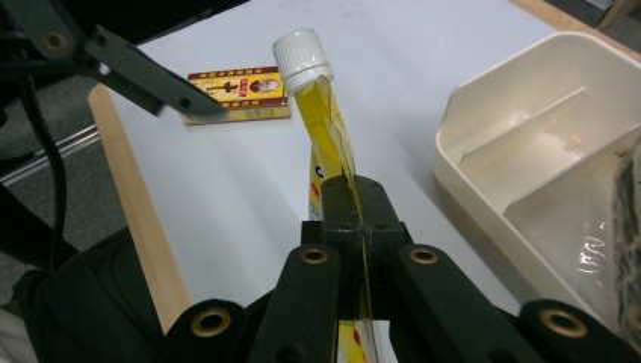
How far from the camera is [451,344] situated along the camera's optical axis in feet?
0.156

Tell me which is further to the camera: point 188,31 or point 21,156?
point 21,156

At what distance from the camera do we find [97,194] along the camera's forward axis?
109.8 cm

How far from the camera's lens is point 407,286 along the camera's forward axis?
0.065m

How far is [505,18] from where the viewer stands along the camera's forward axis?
40.8cm

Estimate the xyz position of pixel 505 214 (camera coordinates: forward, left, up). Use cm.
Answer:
(24.3, -13.8, -2.5)

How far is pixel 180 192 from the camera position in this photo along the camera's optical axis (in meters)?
0.331

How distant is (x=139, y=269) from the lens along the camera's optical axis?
1.311ft

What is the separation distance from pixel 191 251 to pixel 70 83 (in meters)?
1.508

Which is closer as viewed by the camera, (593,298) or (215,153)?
(593,298)

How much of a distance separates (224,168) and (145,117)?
0.438 feet

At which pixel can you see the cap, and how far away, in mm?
[303,56], 102 mm

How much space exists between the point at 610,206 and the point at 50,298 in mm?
582

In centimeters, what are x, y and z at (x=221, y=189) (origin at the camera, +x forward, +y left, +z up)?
(32.8, 9.8, -0.9)

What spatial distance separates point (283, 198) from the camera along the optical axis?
0.317m

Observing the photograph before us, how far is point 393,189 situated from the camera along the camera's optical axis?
1.017 ft

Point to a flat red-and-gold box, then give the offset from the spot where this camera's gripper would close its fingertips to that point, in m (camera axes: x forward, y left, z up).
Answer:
[238, 94], offset (0.245, 0.097, 0.101)

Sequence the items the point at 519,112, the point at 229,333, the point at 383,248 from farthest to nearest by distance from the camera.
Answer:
1. the point at 519,112
2. the point at 383,248
3. the point at 229,333

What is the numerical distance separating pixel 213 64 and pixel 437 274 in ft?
1.389
